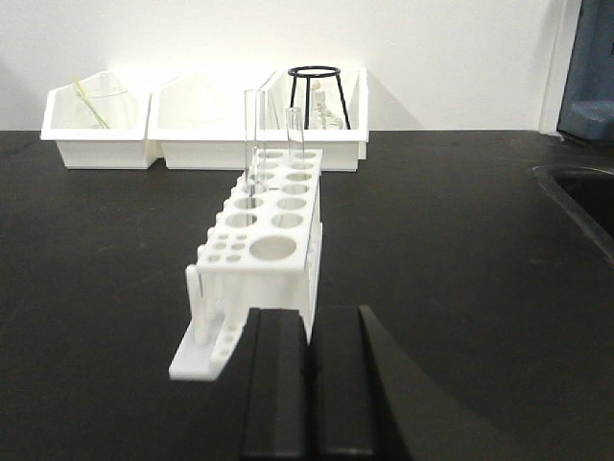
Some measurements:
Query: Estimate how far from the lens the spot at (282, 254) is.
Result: 32.4 centimetres
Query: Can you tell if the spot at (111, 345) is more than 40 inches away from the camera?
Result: No
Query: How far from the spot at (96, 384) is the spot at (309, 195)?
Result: 20.7 centimetres
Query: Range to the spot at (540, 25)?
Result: 78.3 centimetres
